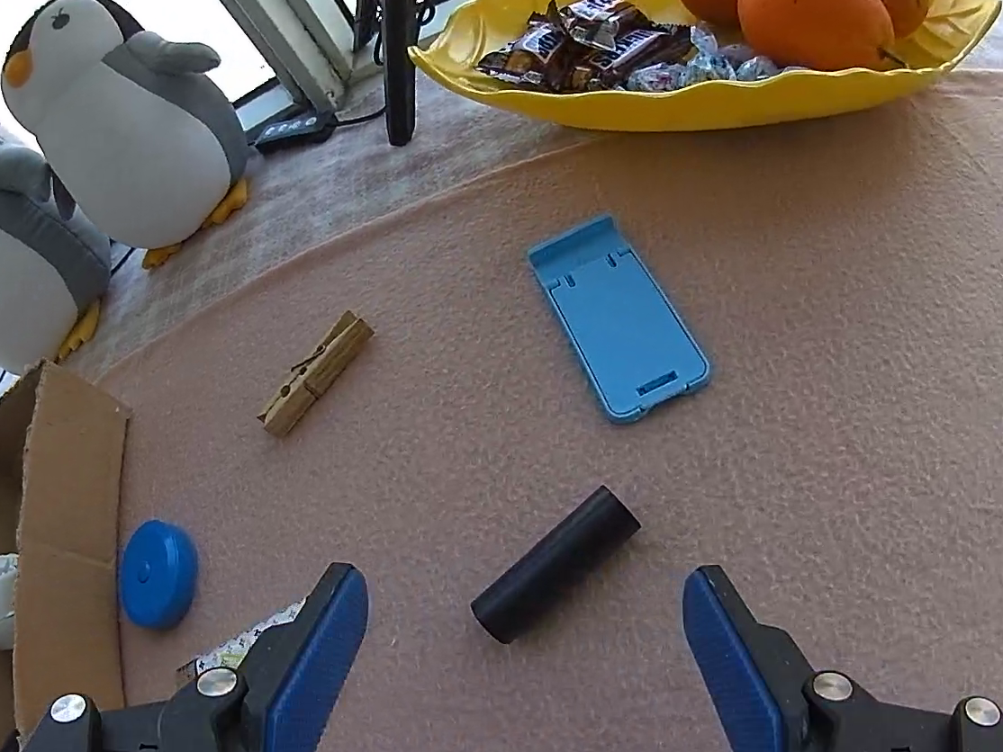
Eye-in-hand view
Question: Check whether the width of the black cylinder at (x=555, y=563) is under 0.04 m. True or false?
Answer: true

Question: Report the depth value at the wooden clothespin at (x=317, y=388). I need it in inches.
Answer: I'd estimate 8.5 in.

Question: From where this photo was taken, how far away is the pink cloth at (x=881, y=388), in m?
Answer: It's 0.150 m away.

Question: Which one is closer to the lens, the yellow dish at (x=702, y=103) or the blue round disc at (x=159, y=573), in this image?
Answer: The yellow dish is the nearer one.

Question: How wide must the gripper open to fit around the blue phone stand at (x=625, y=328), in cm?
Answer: I'd say 3.7 cm.

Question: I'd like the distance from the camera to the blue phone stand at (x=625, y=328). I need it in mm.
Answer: Maybe 182 mm.

